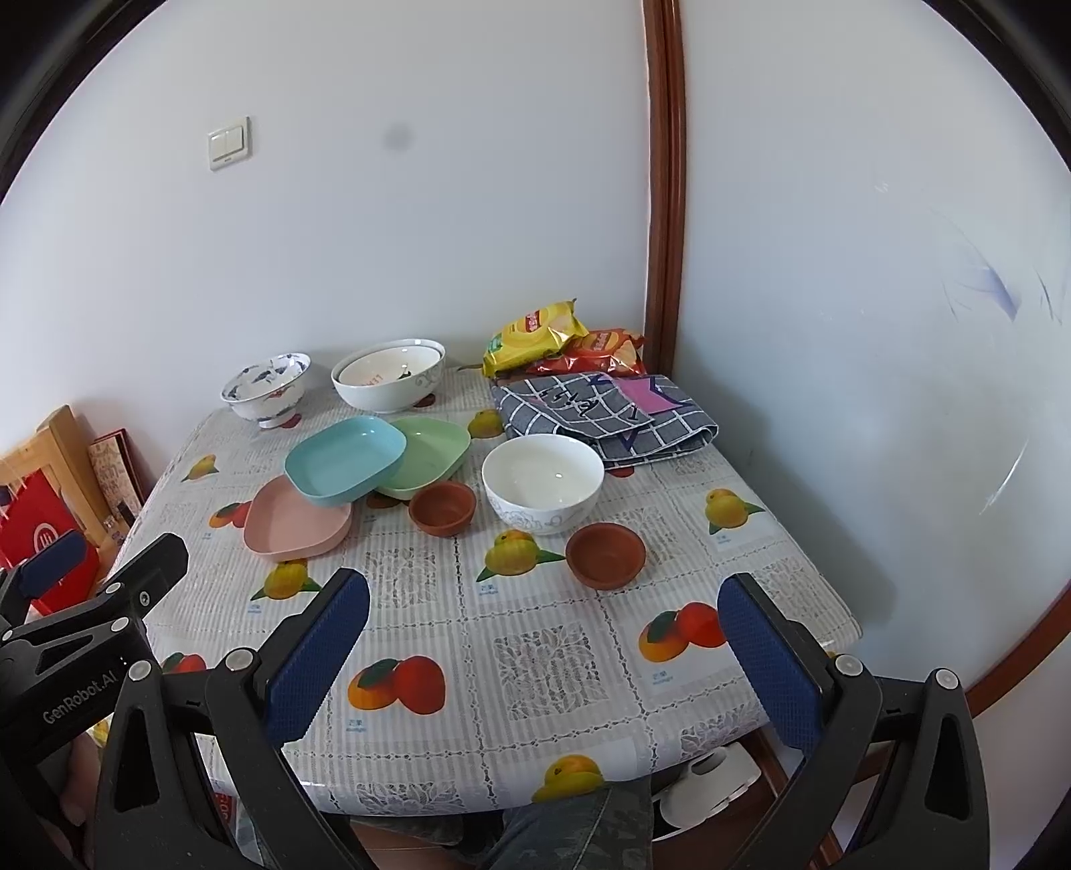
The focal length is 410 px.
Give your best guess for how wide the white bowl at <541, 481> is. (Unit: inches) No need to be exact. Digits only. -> 5
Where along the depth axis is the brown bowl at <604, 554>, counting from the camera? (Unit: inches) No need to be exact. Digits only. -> 15
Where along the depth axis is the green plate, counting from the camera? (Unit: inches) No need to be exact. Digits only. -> 21
